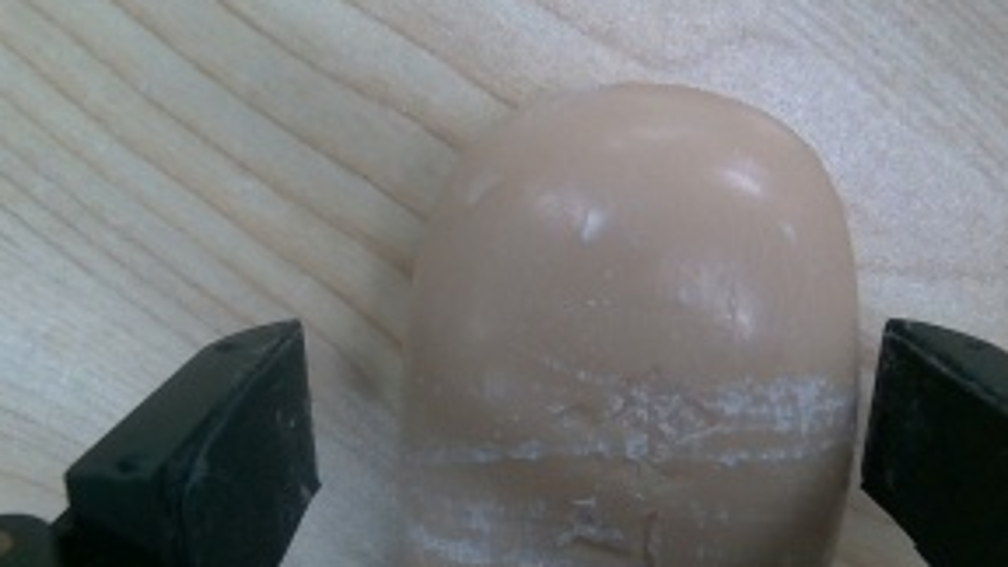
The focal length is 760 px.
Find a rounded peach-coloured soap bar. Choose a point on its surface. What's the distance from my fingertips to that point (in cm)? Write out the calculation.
Where the fingertips would meet: pixel (608, 386), depth ≈ 11.2 cm
Rounded peach-coloured soap bar: pixel (635, 344), depth ≈ 7.3 cm
Ahead = object depth - fingertip depth = 7.3 - 11.2 = -3.9 cm
Right of the fingertips ≈ -0.1 cm
Down from the fingertips ≈ -0.6 cm
Distance = √(ahead² + right² + down²) = √((-3.9)² + (-0.1)² + (-0.6)²) = 3.9 cm
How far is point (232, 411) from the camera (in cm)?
7.2
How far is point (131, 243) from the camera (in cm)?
11.1
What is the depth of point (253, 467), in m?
0.077
